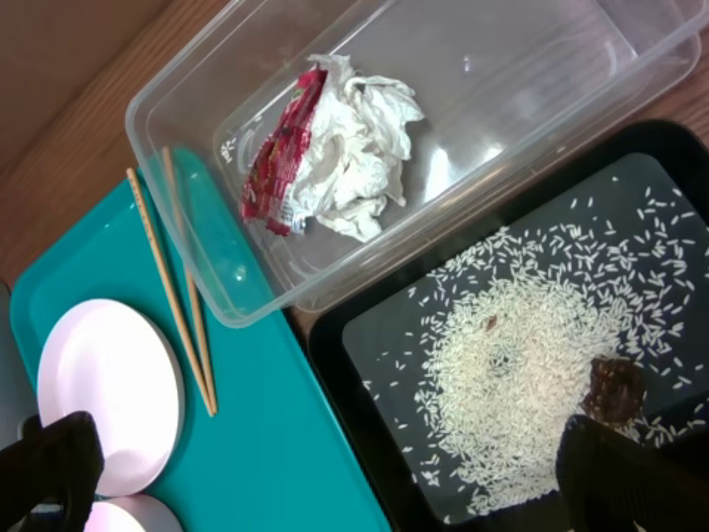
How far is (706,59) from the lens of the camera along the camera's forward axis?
298mm

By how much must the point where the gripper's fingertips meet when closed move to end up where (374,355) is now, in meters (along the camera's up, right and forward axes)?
(-0.034, 0.021, 0.275)

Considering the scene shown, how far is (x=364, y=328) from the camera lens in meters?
0.373

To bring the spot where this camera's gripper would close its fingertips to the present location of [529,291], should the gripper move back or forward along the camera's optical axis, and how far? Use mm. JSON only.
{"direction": "forward", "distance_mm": 236}

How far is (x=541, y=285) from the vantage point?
0.329 metres

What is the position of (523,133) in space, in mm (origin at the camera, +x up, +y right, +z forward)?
(91, 115, 334)

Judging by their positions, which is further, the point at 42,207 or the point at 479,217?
the point at 42,207

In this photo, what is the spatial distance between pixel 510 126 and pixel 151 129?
25.4cm

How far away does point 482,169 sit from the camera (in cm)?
32.6

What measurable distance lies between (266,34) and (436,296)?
0.746 feet

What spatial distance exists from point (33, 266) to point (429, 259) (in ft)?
1.381

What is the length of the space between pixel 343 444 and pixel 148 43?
0.418 meters

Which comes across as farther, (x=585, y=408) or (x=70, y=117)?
(x=70, y=117)

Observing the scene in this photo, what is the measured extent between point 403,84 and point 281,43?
106 mm

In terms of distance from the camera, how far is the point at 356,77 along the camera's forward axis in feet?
1.124

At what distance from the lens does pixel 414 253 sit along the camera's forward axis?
0.359 metres

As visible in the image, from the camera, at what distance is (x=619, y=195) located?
314 mm

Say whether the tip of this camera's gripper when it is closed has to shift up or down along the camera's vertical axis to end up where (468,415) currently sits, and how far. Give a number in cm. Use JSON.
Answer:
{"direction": "down", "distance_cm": 7.1}

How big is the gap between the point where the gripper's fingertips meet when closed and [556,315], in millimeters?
268

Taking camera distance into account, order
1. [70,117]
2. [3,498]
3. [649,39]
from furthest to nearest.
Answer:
[70,117]
[649,39]
[3,498]

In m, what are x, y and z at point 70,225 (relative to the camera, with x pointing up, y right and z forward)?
(0.044, -0.305, 0.495)

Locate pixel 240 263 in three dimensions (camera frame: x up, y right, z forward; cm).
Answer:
(0.2, -9.5, 39.1)

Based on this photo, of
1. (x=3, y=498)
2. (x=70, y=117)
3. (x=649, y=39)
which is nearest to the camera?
(x=3, y=498)

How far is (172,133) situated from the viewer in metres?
0.358

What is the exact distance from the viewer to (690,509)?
6.4 cm

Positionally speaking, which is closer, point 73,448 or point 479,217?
point 73,448

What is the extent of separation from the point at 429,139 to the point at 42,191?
0.433 metres
